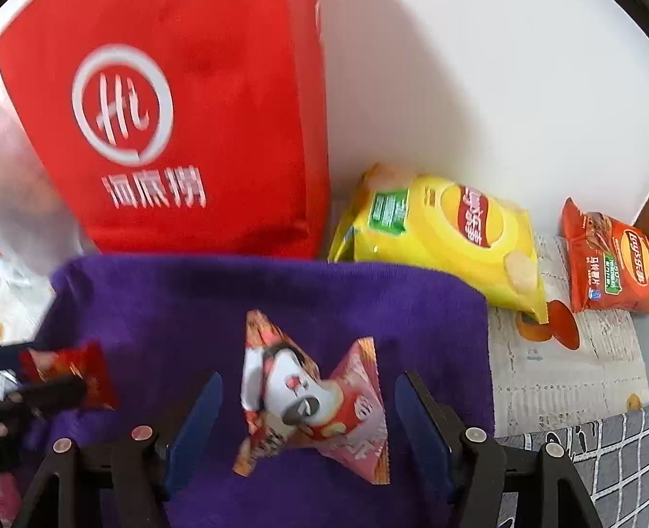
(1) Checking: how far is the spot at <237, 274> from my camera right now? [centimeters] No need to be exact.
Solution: 20 cm
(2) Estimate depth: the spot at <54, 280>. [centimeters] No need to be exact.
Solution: 19 cm
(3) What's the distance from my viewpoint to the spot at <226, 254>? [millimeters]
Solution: 210 mm
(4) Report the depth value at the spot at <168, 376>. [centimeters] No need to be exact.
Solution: 17 cm
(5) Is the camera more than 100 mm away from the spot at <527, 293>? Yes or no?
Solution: Yes
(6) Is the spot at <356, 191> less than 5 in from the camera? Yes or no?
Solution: No
